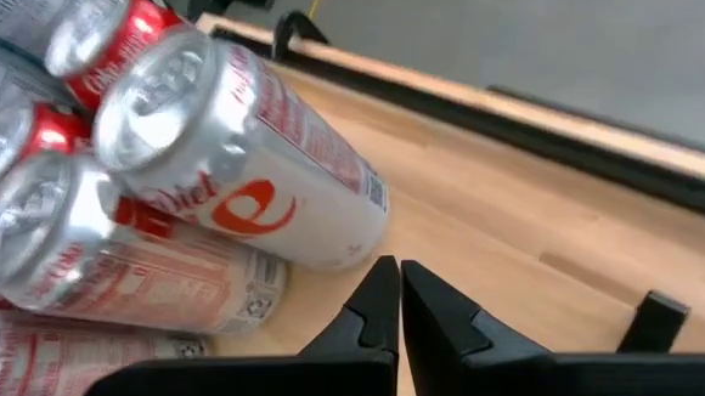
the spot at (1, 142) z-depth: 19 centimetres
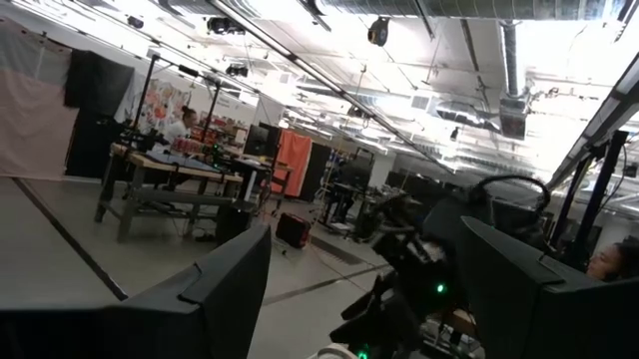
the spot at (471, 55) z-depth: 390 centimetres
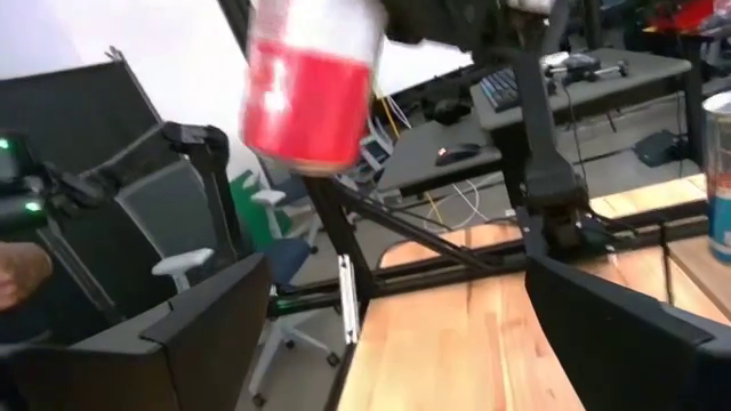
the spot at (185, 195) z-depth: 189 centimetres
